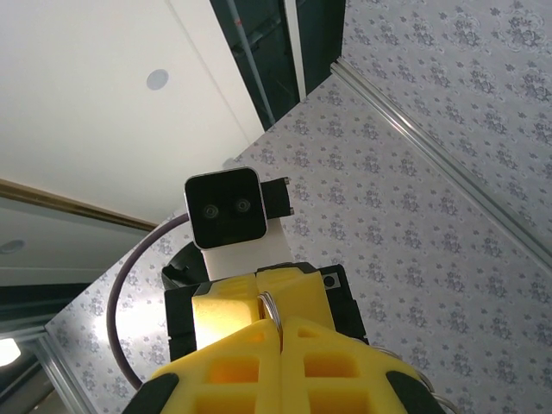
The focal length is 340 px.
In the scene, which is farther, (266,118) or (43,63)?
(266,118)

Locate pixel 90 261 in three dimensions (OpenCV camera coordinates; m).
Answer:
(-1.653, 0.483, 2.970)

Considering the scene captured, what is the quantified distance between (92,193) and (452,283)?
2325 millimetres

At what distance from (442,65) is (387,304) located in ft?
1.663

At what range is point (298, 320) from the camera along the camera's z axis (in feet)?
0.288

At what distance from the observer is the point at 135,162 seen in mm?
2377

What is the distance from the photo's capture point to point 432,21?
0.550 meters

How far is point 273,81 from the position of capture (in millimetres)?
3180

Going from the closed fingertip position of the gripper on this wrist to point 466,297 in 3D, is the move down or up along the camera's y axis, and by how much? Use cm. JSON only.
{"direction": "down", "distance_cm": 16.5}

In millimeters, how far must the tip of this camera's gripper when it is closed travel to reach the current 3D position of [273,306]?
9

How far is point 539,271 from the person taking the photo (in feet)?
2.409

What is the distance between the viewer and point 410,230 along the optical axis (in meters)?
0.790

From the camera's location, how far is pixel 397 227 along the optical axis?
2.611ft

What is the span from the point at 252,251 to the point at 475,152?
67.9cm

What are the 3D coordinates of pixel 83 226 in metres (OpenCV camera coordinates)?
(-1.441, 0.141, 2.485)

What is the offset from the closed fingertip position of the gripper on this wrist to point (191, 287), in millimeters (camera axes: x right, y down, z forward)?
(-47, 8, 88)

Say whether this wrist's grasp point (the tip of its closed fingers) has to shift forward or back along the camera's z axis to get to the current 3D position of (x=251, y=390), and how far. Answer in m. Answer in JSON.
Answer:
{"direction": "back", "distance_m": 0.034}

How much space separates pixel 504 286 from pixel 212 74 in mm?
2057

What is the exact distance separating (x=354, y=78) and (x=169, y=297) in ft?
2.676

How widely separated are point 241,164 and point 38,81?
4.150 ft

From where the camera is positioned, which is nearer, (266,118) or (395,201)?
(395,201)

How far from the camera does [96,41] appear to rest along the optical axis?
1547 mm

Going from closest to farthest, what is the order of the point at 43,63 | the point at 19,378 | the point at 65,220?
1. the point at 43,63
2. the point at 65,220
3. the point at 19,378

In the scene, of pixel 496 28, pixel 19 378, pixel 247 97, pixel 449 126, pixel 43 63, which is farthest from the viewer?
pixel 19 378

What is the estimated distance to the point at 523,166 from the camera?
618 millimetres

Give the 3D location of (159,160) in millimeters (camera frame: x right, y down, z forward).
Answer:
(-891, -352, 2538)

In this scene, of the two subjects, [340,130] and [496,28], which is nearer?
[496,28]
